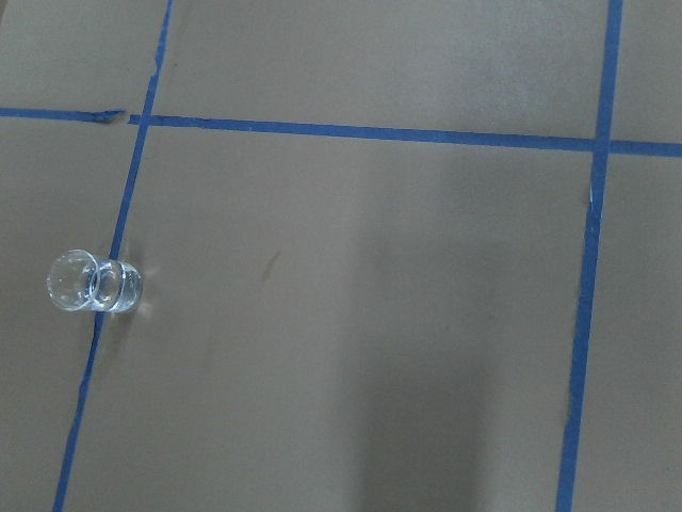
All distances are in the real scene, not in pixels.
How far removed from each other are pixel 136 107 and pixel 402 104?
10.25 inches

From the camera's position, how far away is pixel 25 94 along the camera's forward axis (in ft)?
1.709

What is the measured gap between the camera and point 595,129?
1.220ft

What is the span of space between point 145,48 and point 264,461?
0.405 metres

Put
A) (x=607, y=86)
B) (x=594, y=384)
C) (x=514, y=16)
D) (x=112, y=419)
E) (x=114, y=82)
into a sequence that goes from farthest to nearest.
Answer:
(x=114, y=82) → (x=112, y=419) → (x=514, y=16) → (x=607, y=86) → (x=594, y=384)

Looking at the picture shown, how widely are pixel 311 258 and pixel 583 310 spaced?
0.210 m

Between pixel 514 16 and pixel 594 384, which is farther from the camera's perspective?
pixel 514 16

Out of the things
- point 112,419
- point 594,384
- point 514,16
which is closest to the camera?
point 594,384

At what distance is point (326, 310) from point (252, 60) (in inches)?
9.57

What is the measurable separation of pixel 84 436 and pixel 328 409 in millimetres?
227

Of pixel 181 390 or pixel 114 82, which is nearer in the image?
pixel 181 390

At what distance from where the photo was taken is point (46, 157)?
0.500 meters

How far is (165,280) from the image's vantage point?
44.3cm

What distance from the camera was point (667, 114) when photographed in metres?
0.361

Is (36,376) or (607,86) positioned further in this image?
(36,376)

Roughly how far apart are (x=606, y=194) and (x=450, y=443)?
0.216m

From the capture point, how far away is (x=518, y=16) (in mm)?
401

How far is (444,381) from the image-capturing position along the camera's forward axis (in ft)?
1.213

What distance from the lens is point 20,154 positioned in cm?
50.9

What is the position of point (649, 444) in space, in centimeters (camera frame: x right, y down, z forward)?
(20.7, 12.8, 33.1)

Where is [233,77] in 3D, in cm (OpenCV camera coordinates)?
(-10.1, -16.5, 45.9)

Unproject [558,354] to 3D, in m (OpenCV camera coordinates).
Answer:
(0.155, 0.072, 0.354)

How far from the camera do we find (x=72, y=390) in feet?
1.470
